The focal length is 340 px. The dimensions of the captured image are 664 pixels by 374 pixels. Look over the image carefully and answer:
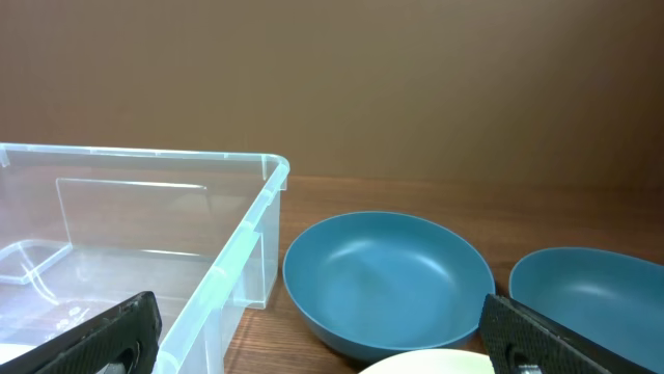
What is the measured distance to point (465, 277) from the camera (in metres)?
0.35

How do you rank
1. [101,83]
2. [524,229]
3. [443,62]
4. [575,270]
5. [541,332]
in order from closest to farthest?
[541,332]
[575,270]
[524,229]
[443,62]
[101,83]

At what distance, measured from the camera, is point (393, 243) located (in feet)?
1.35

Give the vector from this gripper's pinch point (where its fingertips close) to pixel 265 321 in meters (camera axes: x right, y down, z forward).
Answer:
(-0.062, 0.097, 0.232)

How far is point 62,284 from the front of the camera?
370 mm

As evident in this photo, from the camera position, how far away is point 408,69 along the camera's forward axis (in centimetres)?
54.2

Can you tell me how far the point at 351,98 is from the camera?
0.57 meters

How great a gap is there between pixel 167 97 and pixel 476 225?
1.820 feet

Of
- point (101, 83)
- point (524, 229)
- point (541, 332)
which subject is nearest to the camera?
point (541, 332)

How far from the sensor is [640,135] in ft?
1.83

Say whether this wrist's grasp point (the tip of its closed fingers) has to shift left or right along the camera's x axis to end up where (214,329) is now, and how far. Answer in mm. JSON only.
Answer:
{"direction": "left", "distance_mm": 72}

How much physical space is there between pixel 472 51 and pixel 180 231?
1.629ft

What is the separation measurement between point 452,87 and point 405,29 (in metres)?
0.12

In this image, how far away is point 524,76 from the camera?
0.53 m

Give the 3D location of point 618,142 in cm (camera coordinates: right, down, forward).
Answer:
(49.4, -7.3, 56.7)

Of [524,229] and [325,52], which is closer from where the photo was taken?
[524,229]

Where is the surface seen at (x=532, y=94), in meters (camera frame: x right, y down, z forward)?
(0.332, -0.149, 0.544)

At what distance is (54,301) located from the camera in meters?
0.35

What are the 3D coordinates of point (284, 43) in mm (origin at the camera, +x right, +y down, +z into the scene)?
(-71, -229, 539)

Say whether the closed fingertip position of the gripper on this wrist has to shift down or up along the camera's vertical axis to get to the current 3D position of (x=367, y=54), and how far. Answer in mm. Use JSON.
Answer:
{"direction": "up", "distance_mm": 244}

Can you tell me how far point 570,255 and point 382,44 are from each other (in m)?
0.38

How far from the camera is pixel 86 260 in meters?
0.41

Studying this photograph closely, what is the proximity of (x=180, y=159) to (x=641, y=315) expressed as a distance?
49.5cm

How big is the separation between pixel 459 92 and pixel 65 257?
0.61m

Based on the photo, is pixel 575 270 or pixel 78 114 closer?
pixel 575 270

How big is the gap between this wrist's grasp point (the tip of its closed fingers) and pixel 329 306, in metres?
0.27

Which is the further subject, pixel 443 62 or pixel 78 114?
pixel 78 114
